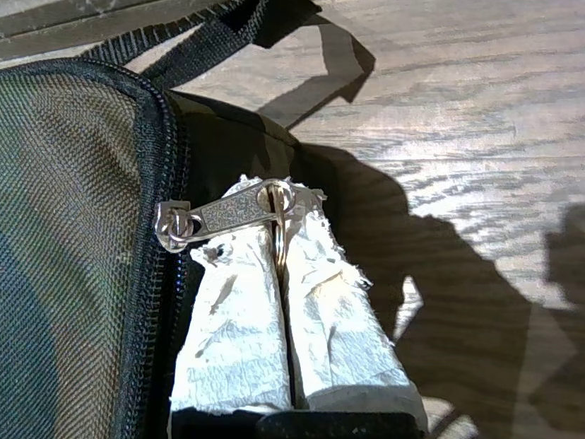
Tell me the distance between the camera and the spot at (552, 183). Roughly 23.8 cm from the viewpoint.
I want to know how far the spot at (74, 18) is from the camera. 32.0 cm.
Determine whether the spot at (447, 104) is located at a distance greater than 21 cm from the camera. Yes.
Which is nearer in depth, the spot at (148, 6) or the spot at (566, 219)? The spot at (566, 219) is nearer the lens.
What's the distance from my viewpoint to the spot at (439, 158)? I'd estimate 25.9 cm.
Range to the spot at (420, 184)? 26.1 cm.
